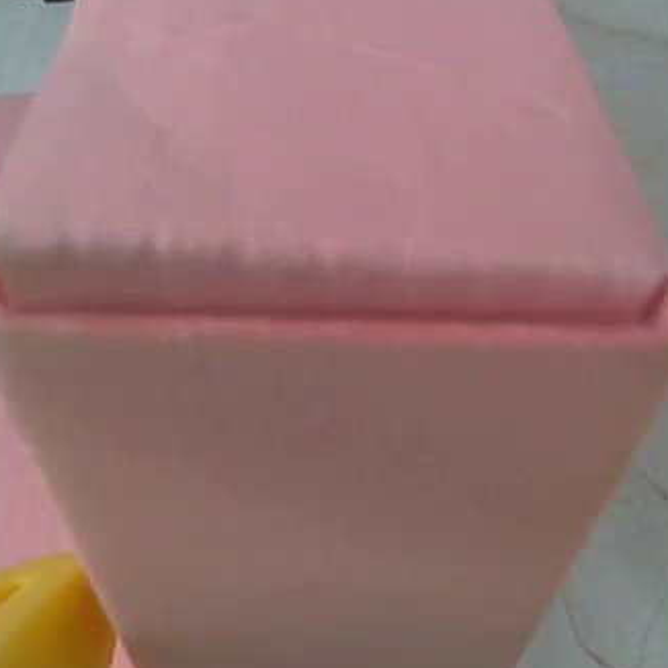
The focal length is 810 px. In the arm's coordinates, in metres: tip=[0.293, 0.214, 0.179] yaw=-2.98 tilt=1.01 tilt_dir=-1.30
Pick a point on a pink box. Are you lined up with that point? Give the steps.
Pink box: at (330, 316)
Spot straight below the gripper: (404, 593)
Offset right in the picture ≈ 0.005 m, after correcting for the viewing angle (in raw pixels, the point is left of the landing spot)
Offset up in the picture ≈ 0.006 m
Picture right, in the arm's axes = (cos(yaw), sin(yaw)) = (cos(-2.98), sin(-2.98)) = (-0.987, -0.161)
Picture up, in the arm's axes = (-sin(yaw), cos(yaw)) = (0.161, -0.987)
Move = offset right × picture right + offset up × picture up = 0.005 × (-0.987, -0.161) + 0.006 × (0.161, -0.987) = (-0.004, -0.007) m
Goal = tip + move = (0.293, 0.214) + (-0.004, -0.007) = (0.289, 0.207) m
Length of the move = √((-0.004)² + (-0.007)²) = 0.008 m
Lined up (within 0.02 m)? 0.008 < 0.02, so yes
